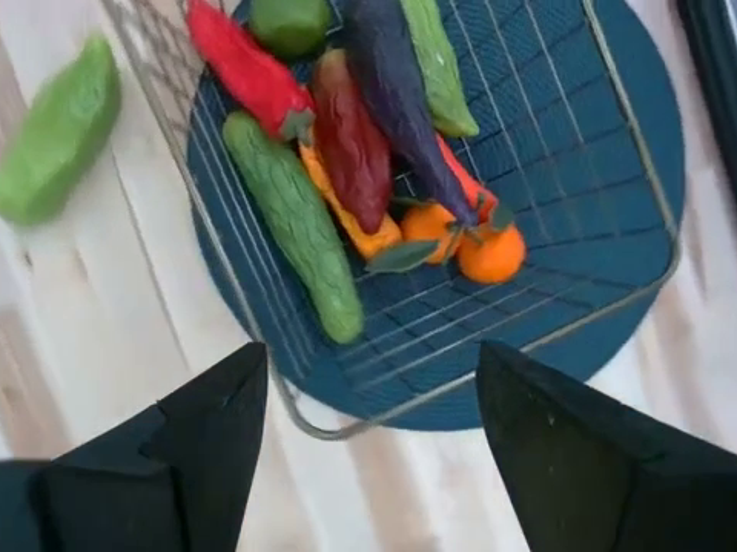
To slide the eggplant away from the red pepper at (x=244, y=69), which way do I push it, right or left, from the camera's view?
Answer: right
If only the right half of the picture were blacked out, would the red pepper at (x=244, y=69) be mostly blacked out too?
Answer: no
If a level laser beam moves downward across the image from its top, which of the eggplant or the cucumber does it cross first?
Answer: the eggplant
